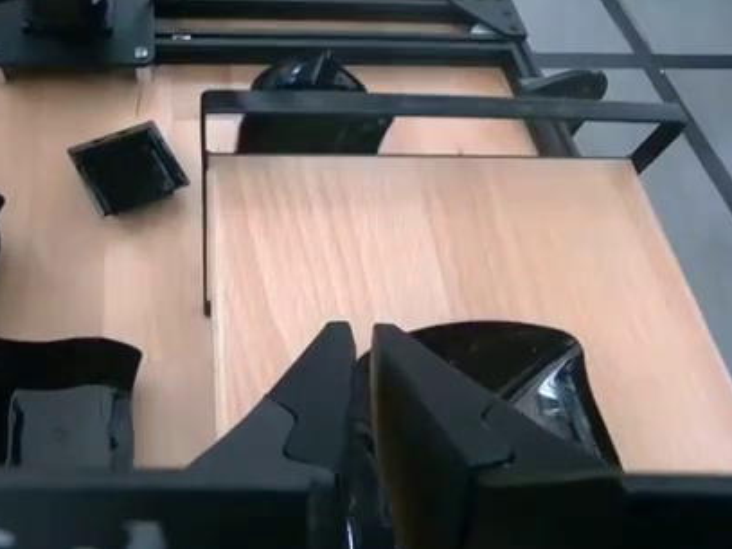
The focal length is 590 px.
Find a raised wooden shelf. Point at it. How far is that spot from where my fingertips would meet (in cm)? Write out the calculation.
Where the fingertips would meet: at (362, 364), depth ≈ 10.9 cm
Raised wooden shelf: at (414, 247), depth ≈ 23.5 cm
Ahead = object depth - fingertip depth = 23.5 - 10.9 = 12.6 cm
Right of the fingertips ≈ 3.3 cm
Down from the fingertips ≈ -2.6 cm
Total distance = √(ahead² + right² + down²) = √(12.6² + 3.3² + (-2.6)²) = 13.3 cm
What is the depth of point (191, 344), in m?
0.36
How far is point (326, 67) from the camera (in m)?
0.46
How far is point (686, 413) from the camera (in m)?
0.22
